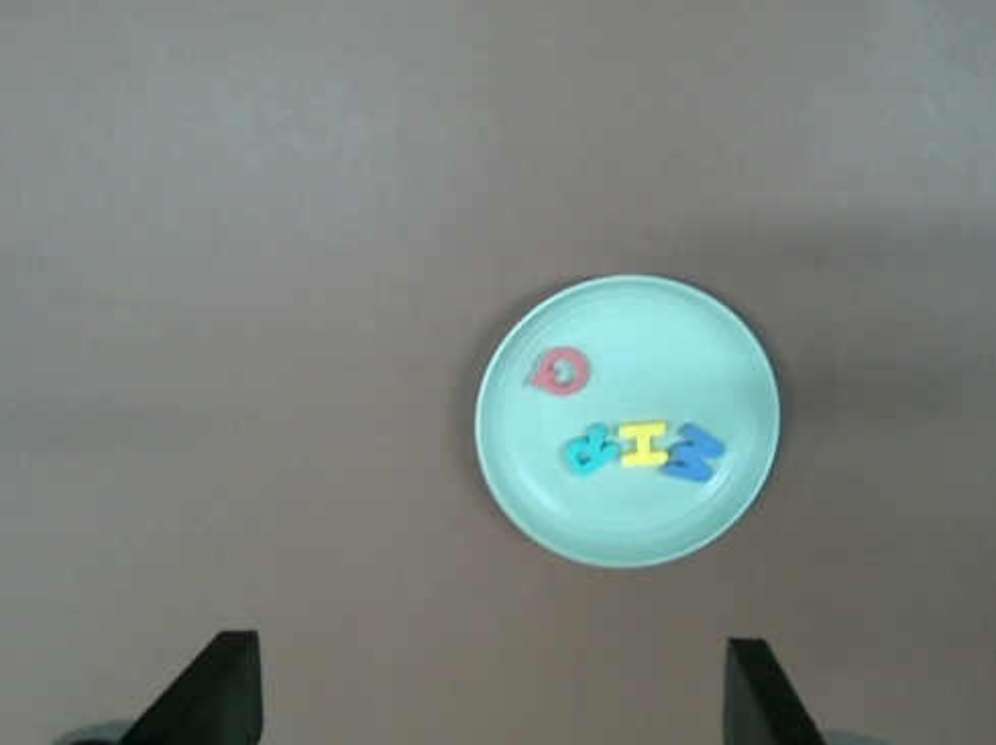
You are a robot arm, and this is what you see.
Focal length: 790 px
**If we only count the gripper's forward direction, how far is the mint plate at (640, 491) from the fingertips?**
approx. 38.5cm

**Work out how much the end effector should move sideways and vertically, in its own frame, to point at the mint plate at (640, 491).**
right by 7.7cm, down by 5.0cm

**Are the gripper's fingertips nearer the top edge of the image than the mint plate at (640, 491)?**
no

